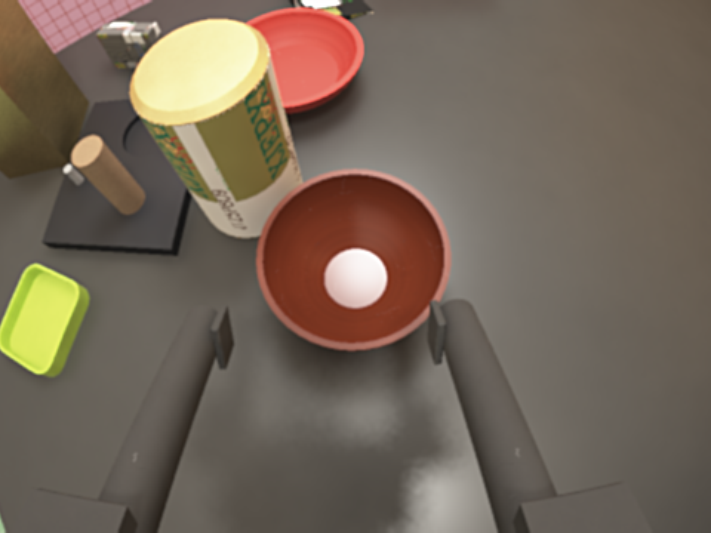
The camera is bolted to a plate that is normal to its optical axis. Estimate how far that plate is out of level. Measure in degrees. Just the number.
21
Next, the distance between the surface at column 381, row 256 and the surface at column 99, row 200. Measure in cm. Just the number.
19.9
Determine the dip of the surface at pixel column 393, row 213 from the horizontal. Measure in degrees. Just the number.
54
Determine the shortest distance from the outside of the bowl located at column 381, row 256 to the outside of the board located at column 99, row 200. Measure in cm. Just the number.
7.1
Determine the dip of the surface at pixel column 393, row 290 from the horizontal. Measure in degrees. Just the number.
38
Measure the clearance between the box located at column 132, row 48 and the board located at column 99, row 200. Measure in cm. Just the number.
4.0
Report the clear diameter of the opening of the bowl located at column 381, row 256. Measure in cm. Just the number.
9.3
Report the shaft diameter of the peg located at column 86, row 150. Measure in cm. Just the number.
2.1
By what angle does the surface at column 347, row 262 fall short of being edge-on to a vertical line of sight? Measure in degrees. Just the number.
90
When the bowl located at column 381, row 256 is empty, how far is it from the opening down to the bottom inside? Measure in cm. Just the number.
3.9
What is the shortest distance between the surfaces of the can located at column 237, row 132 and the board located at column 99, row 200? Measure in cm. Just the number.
1.1
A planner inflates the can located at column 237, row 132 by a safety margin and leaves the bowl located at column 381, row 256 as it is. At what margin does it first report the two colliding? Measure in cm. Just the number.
0.6
